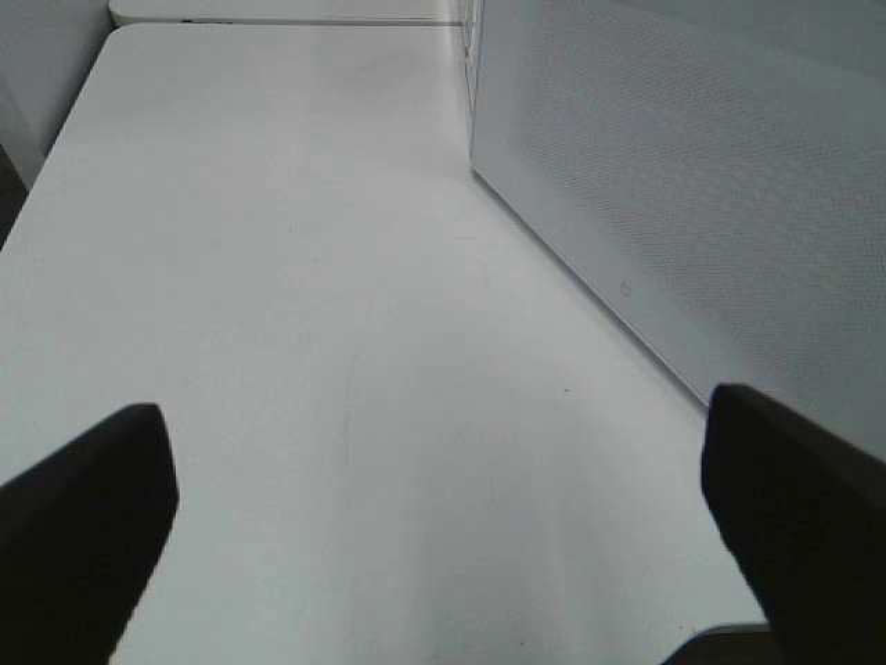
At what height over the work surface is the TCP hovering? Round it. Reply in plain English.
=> The tool tip's height over the work surface is 25 centimetres.
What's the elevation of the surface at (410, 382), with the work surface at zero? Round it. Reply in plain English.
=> The surface at (410, 382) is 0 centimetres above the work surface.
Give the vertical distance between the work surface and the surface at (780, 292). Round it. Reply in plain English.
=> The surface at (780, 292) is 11 centimetres above the work surface.
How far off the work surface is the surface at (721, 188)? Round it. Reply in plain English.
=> Relative to the work surface, the height of the surface at (721, 188) is 14 centimetres.
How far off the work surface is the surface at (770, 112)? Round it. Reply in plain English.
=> Measured up from the work surface, the surface at (770, 112) is at 19 centimetres.
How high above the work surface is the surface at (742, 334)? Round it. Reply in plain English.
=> Measured up from the work surface, the surface at (742, 334) is at 8 centimetres.
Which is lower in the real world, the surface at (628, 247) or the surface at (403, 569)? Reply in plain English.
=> Of the surface at (628, 247) and the surface at (403, 569), the surface at (403, 569) is lower.
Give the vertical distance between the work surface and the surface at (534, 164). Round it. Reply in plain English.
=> Relative to the work surface, the height of the surface at (534, 164) is 6 centimetres.
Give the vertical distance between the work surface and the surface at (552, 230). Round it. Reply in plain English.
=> Measured up from the work surface, the surface at (552, 230) is at 2 centimetres.
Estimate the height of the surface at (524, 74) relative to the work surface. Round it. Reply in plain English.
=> The surface at (524, 74) is 12 centimetres above the work surface.
